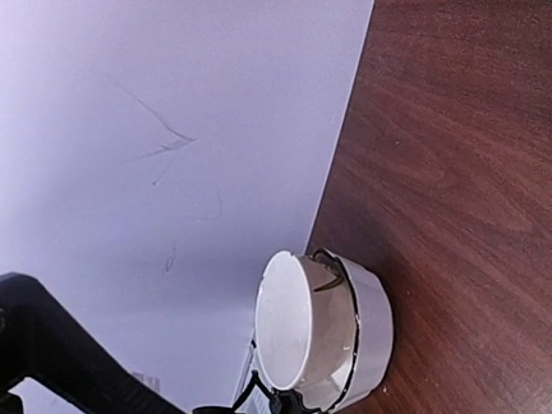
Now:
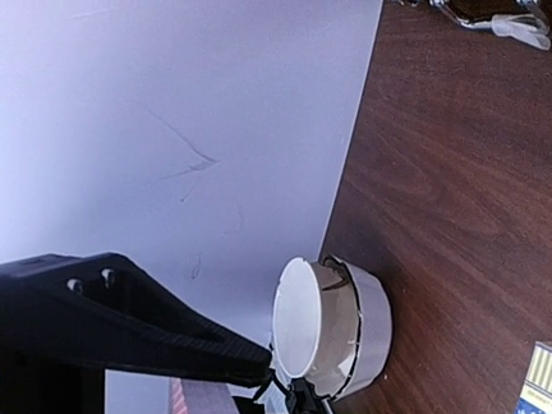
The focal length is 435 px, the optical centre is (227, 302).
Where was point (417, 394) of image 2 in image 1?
[422, 412]
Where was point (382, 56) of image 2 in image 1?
[383, 22]
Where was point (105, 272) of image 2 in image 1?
out of view
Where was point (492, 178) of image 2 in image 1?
[522, 163]
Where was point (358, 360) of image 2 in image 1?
[355, 373]
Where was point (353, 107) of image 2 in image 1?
[347, 81]
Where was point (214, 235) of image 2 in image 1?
[189, 222]
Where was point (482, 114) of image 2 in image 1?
[508, 87]
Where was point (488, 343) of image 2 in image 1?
[513, 361]
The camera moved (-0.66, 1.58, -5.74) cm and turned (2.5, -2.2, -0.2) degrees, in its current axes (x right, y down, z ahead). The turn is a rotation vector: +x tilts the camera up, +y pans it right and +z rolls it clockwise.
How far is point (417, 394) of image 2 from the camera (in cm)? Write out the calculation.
Same point in image 1: (422, 412)
Lens distortion: too large to triangulate
Depth ≈ 33.4 cm
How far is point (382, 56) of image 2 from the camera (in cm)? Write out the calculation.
Same point in image 1: (383, 22)
Lens distortion: too large to triangulate
Depth ≈ 38.4 cm
